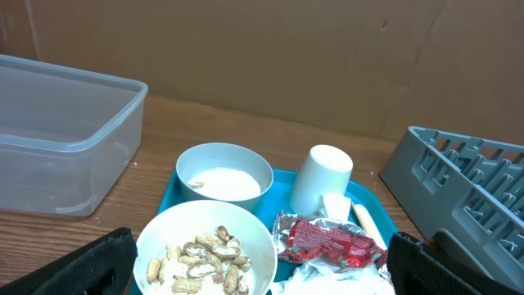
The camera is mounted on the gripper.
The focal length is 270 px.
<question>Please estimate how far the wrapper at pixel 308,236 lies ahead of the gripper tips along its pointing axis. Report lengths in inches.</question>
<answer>4.4</answer>
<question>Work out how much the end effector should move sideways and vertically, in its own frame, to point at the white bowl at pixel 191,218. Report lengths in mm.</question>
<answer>left by 71, then down by 108</answer>
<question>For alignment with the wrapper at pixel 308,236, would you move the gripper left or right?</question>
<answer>right</answer>
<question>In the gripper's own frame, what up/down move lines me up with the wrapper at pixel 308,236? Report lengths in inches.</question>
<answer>down by 4.2</answer>
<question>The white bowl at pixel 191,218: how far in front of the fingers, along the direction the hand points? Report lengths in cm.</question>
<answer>13.8</answer>
